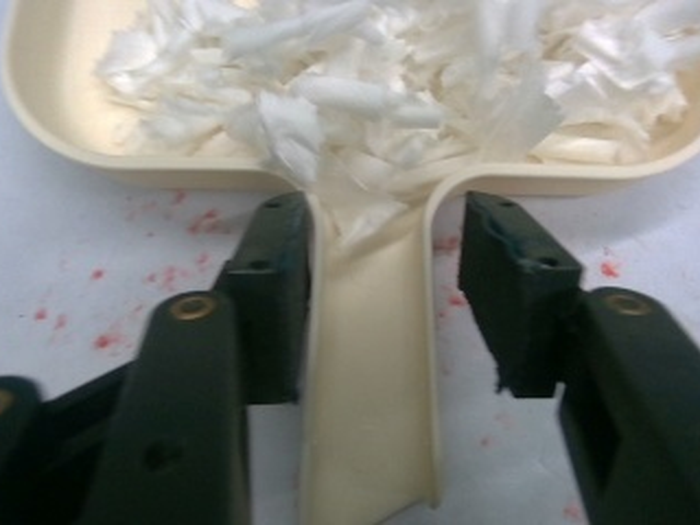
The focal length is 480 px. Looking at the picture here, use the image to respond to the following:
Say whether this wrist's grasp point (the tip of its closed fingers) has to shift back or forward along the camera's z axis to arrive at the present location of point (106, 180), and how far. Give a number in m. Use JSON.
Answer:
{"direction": "forward", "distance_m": 0.019}

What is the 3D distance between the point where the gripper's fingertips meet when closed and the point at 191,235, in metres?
0.050

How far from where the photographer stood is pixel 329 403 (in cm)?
9.3

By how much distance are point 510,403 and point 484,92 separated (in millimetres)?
71

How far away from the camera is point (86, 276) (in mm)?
120

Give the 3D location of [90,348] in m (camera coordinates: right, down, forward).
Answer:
(-0.063, 0.021, 0.116)

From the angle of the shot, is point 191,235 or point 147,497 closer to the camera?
point 147,497

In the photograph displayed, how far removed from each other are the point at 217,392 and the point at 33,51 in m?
0.097

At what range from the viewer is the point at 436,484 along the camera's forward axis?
94mm

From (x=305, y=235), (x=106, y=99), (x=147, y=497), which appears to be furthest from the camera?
(x=106, y=99)

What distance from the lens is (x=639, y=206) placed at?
12.3 centimetres

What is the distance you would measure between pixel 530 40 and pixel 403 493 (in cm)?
9.8

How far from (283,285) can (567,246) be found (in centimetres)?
8.0

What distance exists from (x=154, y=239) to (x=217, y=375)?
0.246 ft

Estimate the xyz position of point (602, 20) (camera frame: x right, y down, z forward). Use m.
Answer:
(0.057, -0.055, 0.105)

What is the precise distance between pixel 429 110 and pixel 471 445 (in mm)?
75

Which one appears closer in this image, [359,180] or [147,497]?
[147,497]

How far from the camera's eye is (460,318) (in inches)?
4.58

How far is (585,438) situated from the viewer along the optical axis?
2.39 inches

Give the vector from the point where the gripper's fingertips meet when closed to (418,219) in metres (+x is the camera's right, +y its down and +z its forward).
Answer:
(0.007, -0.004, -0.008)

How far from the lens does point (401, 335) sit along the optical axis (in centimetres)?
9.8

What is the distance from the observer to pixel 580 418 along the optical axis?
0.062 metres

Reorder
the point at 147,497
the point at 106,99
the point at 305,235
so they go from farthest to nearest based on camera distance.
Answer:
the point at 106,99
the point at 305,235
the point at 147,497

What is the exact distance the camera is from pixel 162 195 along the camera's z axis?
125 millimetres

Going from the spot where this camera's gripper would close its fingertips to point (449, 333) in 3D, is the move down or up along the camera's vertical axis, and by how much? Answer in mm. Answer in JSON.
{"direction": "down", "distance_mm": 22}

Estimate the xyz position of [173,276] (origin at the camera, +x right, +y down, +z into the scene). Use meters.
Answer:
(-0.044, 0.004, 0.120)

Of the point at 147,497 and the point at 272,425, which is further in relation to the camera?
the point at 272,425
